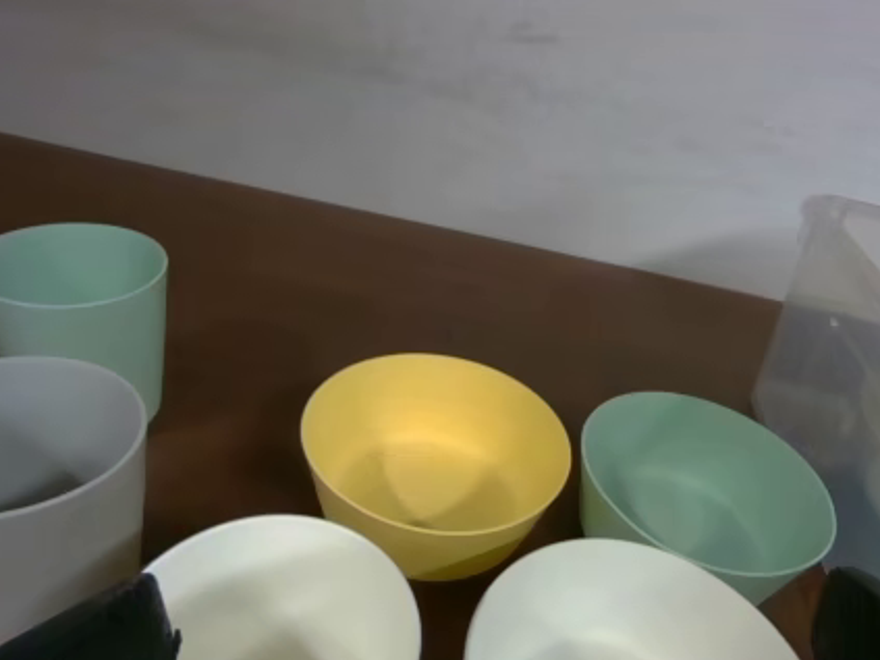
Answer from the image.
Prompt: Tell me how far the end effector's fingertips are from the yellow bowl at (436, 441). Answer in millimetres.
Response: The straight-line distance between the gripper tips and the yellow bowl is 266 mm.

